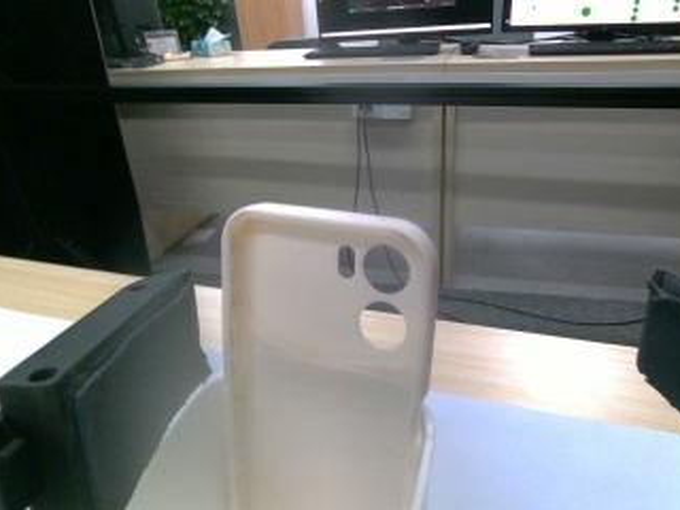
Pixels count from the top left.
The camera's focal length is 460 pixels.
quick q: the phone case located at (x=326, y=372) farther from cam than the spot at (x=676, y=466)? No.
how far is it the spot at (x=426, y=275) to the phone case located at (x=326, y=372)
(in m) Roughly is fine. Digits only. 0.06
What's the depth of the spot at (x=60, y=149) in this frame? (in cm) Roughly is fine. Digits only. 133
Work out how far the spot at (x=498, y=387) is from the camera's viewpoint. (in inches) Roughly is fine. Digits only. 12
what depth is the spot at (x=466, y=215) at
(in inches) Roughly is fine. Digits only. 56
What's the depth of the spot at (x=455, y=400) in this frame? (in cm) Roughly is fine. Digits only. 29
